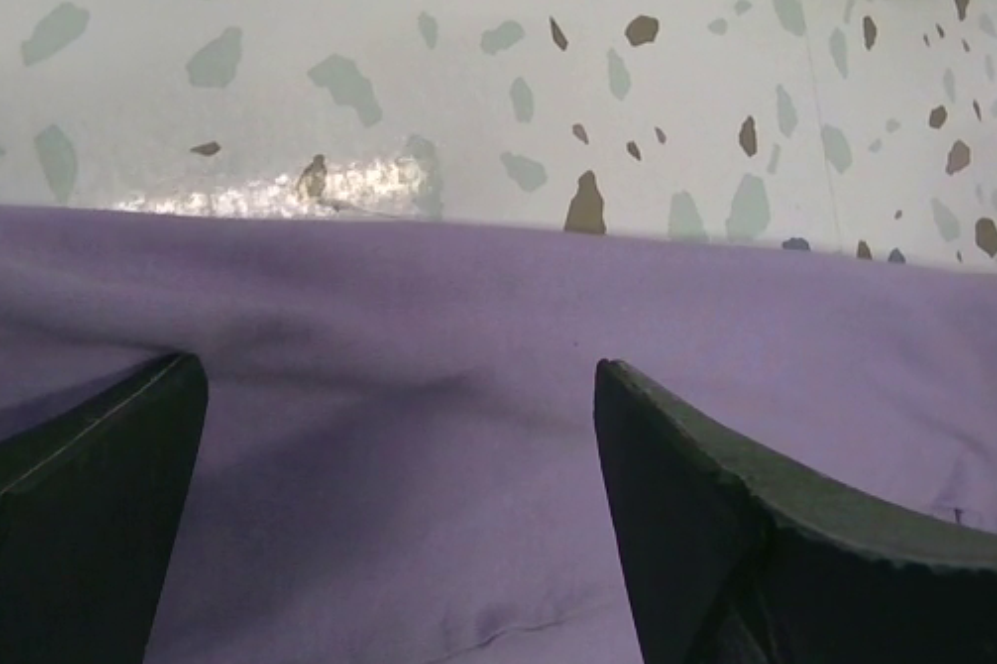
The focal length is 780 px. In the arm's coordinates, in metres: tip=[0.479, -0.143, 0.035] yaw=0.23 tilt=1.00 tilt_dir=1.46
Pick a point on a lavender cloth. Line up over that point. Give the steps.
Lavender cloth: at (397, 550)
Spot straight below the gripper: (355, 368)
Error right in the image ≈ 0.012 m
Error up in the image ≈ -0.041 m
Image right, in the arm's axes = (cos(yaw), sin(yaw)) = (cos(0.23), sin(0.23)) = (0.974, 0.228)
Image up, in the arm's axes = (-sin(yaw), cos(yaw)) = (-0.228, 0.974)
Move = error right · image right + error up · image up = 0.012 · (0.974, 0.228) + (-0.041) · (-0.228, 0.974) = (0.021, -0.037) m
Target = tip + move = (0.479, -0.143) + (0.021, -0.037) = (0.500, -0.180) m
Length of the move = √(0.021² + (-0.037)²) = 0.043 m
Lined up to begin with (within 0.02 m)? 0.043 ≥ 0.02, so no
